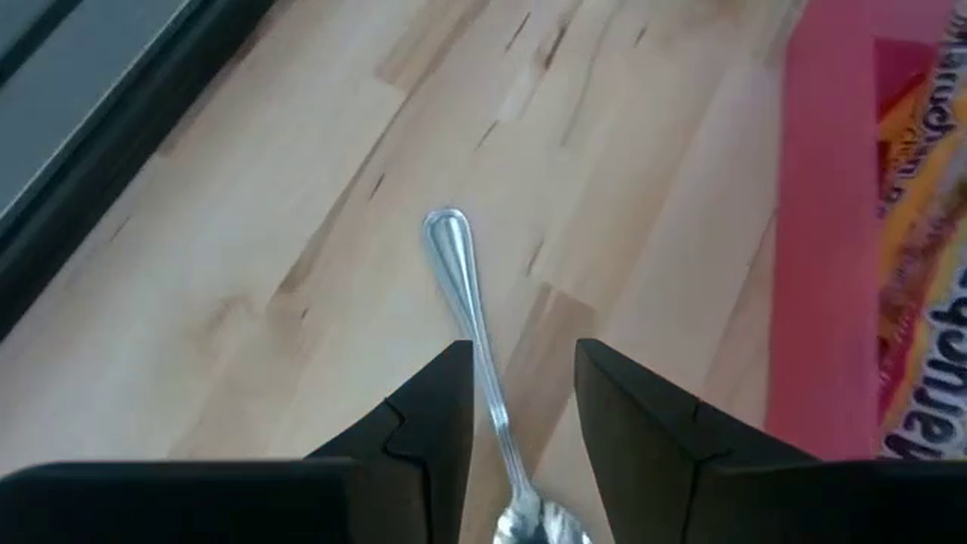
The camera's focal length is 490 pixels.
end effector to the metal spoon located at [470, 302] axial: 9cm.
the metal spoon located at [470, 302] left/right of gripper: Left.
